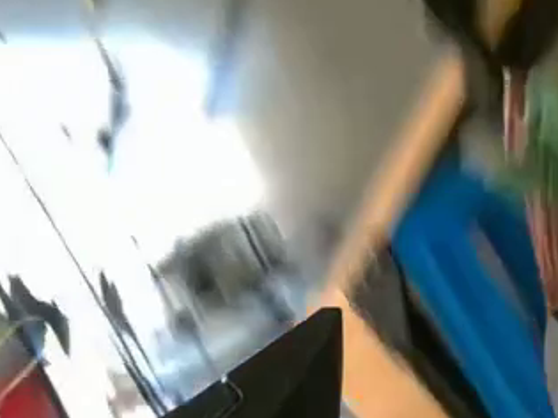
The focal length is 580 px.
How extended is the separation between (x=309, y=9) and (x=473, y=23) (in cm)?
17.8

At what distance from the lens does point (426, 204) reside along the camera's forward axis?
0.959 feet

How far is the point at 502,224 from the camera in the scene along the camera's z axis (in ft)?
0.91

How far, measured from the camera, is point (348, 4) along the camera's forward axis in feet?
1.23

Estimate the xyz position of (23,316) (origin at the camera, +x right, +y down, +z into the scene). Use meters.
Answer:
(-0.797, 0.348, 2.002)

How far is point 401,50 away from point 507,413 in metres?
0.21

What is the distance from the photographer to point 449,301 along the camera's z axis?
0.28 meters

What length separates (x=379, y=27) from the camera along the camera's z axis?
35.2 cm

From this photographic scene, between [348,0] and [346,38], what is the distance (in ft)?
0.07

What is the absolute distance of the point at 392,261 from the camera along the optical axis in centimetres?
31.9

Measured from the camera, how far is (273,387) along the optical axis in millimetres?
75

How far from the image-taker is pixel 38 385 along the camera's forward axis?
191.5 centimetres

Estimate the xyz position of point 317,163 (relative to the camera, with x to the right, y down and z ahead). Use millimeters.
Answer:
(31, -34, 441)

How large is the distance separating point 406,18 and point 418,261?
0.467 feet

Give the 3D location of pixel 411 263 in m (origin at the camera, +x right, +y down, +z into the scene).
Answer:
(0.071, 0.029, 0.297)

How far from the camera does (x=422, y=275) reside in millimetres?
290
